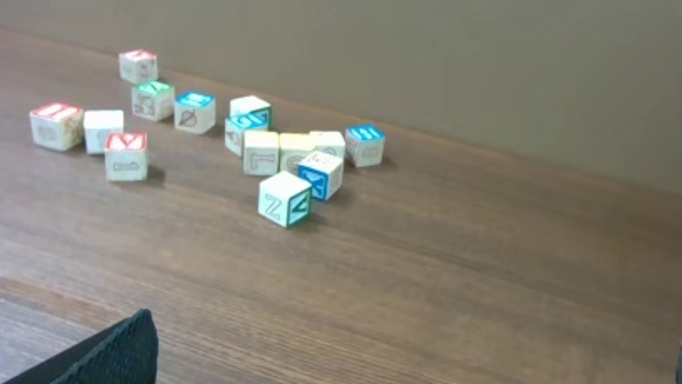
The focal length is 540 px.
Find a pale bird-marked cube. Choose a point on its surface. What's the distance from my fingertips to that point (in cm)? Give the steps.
Where the fingertips would meet: at (417, 345), depth ≈ 9.5 cm
Pale bird-marked cube: at (59, 116), depth ≈ 47.0 cm
Forward = object depth − fingertip depth = 47.0 − 9.5 = 37.5 cm
Right of the fingertips ≈ -31.4 cm
Down from the fingertips ≈ -6.2 cm
Distance = √(forward² + right² + down²) = √(37.5² + (-31.4)² + (-6.2)²) = 49.3 cm
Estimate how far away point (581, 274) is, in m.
0.445
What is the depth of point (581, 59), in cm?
58.3
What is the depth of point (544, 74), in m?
0.598
